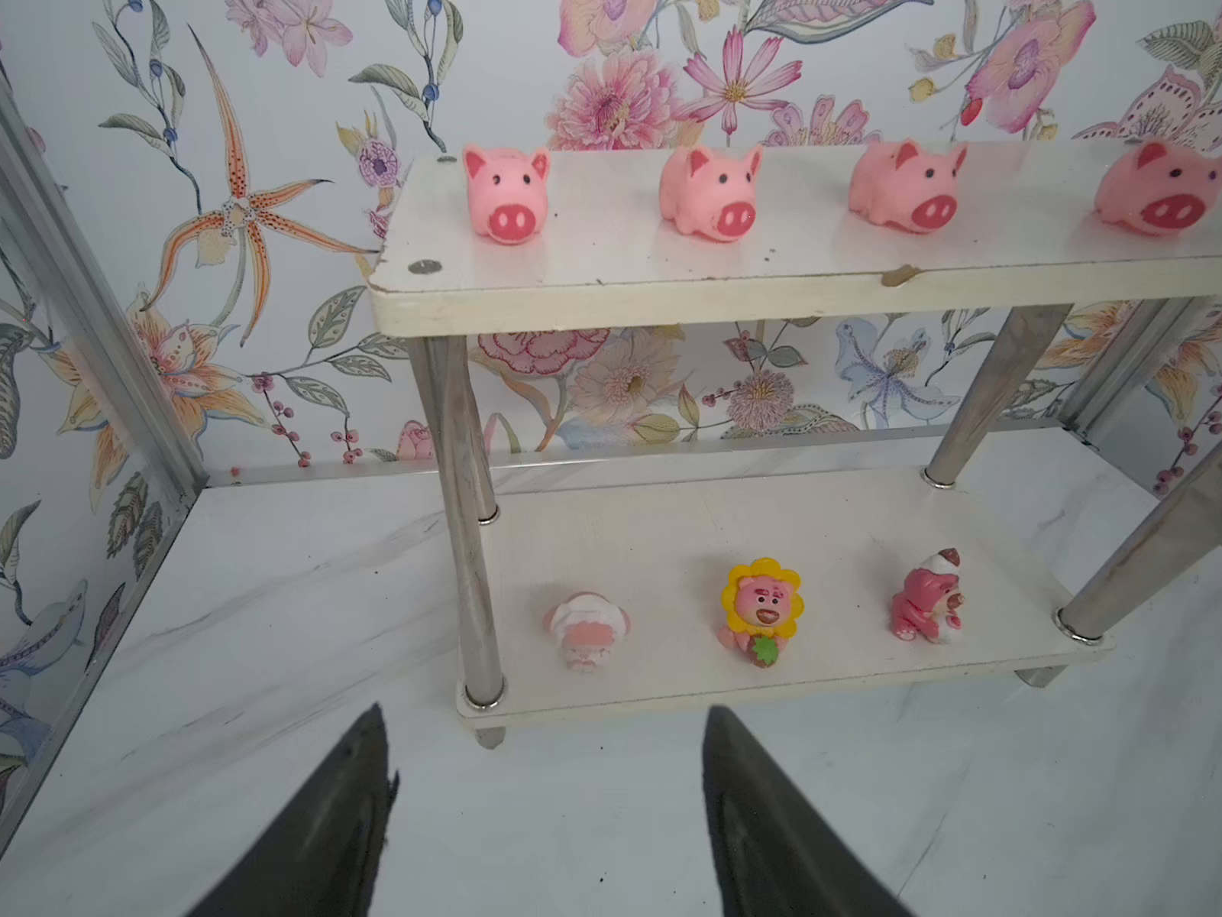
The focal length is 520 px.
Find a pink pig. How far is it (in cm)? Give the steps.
Pixel: (505, 176)
Edge pixels: (468, 193), (547, 196)
Apparent size = √((547 − 468)² + (196 − 193)²) = 79 px
Real size ≈ 2.9 cm
Depth = focal length × real size ÷ apparent size = 520 × 2.9 ÷ 79 = 19.1 cm
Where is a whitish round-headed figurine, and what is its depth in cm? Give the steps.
Pixel: (587, 625)
Edge pixels: (560, 648), (620, 608)
Apparent size = √((620 − 560)² + (648 − 608)²) = 72 px
Real size ≈ 4.8 cm
Depth = focal length × real size ÷ apparent size = 520 × 4.8 ÷ 72 = 34.7 cm
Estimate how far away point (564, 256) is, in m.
0.191
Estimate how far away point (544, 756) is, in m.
0.391
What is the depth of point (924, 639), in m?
0.390
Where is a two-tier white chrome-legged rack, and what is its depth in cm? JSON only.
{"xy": [643, 542], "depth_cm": 45.7}
